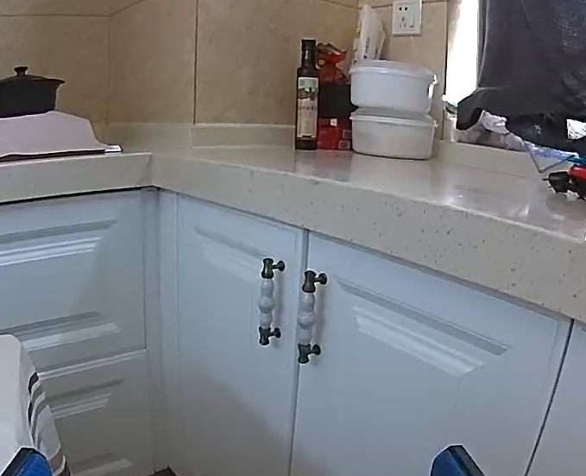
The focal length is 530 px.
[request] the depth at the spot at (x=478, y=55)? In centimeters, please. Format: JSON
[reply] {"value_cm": 111.7}
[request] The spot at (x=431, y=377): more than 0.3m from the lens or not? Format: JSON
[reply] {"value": true}
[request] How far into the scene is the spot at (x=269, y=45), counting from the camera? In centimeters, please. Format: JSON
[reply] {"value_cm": 110.4}
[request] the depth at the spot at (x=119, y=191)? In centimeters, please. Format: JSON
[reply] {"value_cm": 89.1}
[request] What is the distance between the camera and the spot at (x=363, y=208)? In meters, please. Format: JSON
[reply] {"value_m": 0.535}
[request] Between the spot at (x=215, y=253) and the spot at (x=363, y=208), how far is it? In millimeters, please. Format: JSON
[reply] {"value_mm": 344}
